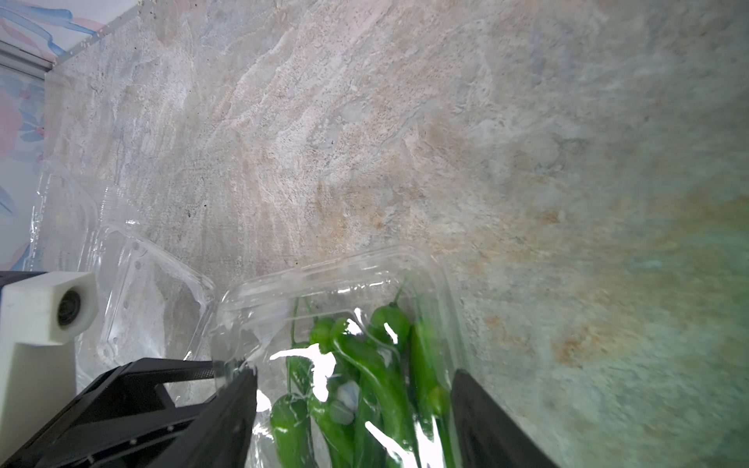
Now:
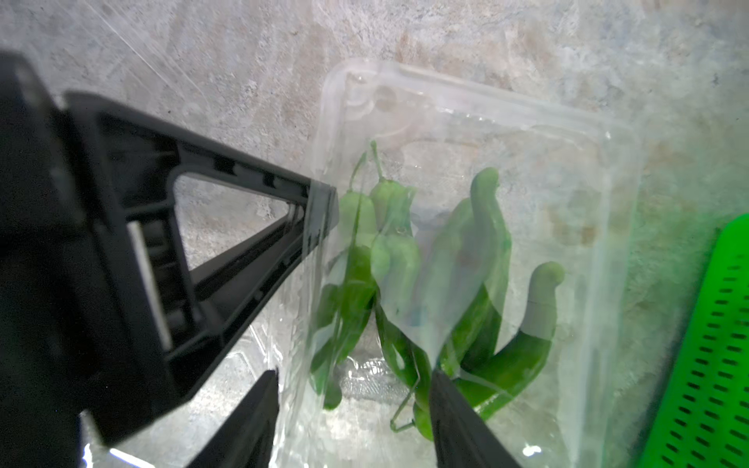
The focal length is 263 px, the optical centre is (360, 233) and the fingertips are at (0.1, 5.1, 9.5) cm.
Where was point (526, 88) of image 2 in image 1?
[440, 189]
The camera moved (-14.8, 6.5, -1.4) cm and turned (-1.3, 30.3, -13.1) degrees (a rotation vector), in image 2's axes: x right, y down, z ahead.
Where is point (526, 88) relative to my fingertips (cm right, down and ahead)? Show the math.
Same point in image 1: (440, 189)
Lens distortion: small
Corrected for the turn = (440, 189) rotated by (1.3, -30.3, 13.1) degrees = (307, 187)
Shift in x = 307 - 526 = -219 px
Pixels from centre = 307 - 360 = -53 px
Depth = (focal length * move right - pixels from centre * move ahead) / shift = (263 * (-14.8) - (-53) * (-1.4)) / (-219) = (-3892.4 - 74.2) / (-219) = -3966.6 / (-219) = 18.1 cm
Right of the camera ~ 11.5 cm
Down from the camera ~ -9.4 cm
Offset = (right, down, depth) - fingertips = (11.5, -9.4, 18.1) - (0.1, 5.1, 9.5) = (11.4, -14.5, 8.6) cm
If I closed now, would that point be between the fingertips? no
